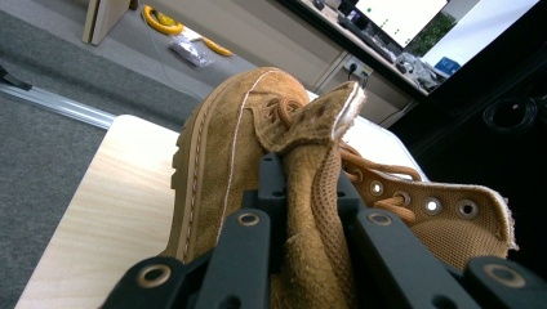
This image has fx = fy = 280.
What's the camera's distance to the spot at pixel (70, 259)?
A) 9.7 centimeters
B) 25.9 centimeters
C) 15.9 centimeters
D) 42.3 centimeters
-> B
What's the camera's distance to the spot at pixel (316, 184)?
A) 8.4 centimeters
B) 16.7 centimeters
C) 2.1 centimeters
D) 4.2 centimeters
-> A
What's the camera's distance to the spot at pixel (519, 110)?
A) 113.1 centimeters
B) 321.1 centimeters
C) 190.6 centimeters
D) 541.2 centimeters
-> A
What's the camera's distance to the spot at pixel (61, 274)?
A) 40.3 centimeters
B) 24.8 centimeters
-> B
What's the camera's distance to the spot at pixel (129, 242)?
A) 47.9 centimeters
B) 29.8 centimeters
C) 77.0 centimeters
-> B
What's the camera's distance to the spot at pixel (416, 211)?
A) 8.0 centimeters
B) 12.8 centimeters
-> B
